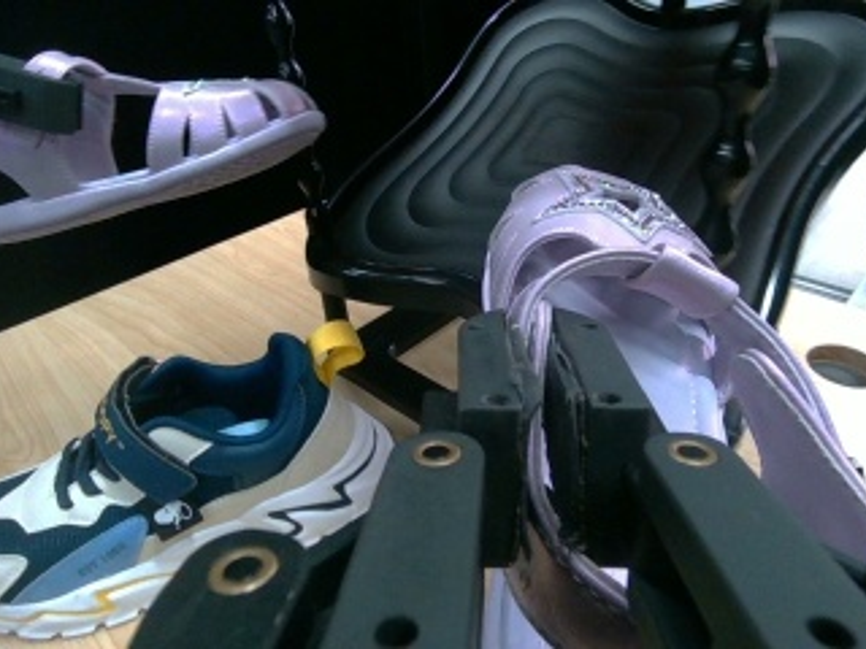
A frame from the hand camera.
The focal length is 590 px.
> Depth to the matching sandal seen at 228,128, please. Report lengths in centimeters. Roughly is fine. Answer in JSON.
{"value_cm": 28}
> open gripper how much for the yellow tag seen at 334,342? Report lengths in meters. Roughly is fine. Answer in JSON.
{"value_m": 0.03}
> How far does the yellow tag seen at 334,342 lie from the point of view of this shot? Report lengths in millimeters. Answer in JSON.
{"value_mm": 291}
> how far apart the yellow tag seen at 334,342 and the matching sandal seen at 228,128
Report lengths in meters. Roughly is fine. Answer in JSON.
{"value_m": 0.12}
